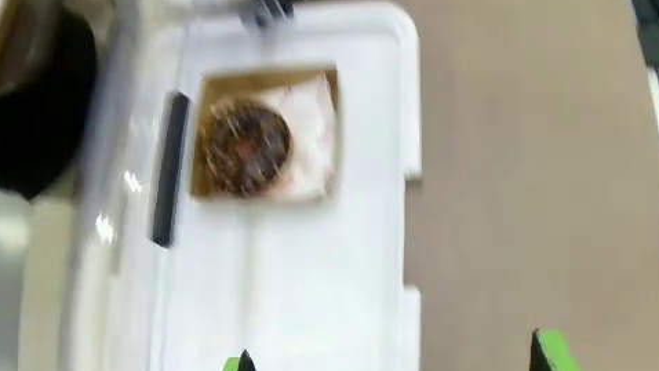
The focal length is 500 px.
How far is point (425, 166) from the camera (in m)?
0.459
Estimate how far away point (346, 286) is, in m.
0.437
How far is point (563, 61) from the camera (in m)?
0.460
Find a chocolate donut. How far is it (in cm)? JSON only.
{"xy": [246, 137], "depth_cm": 46.2}
